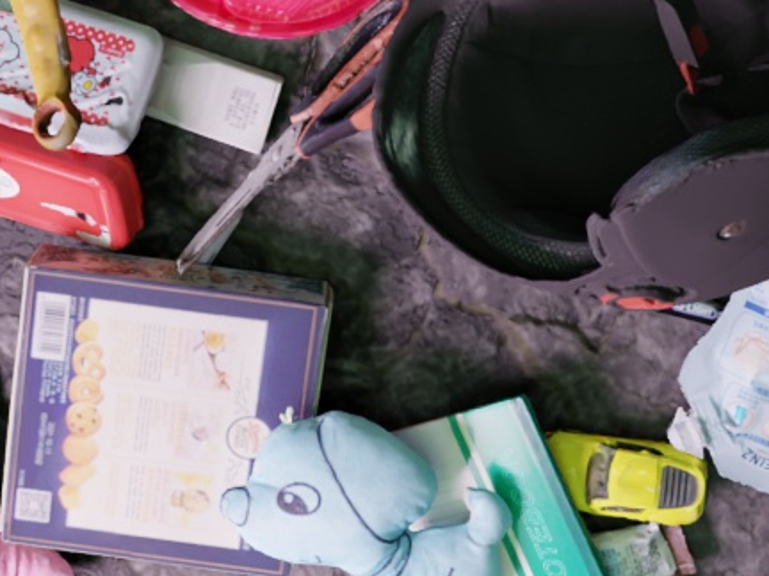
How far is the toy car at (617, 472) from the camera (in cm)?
95.1
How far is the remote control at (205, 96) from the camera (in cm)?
98.2
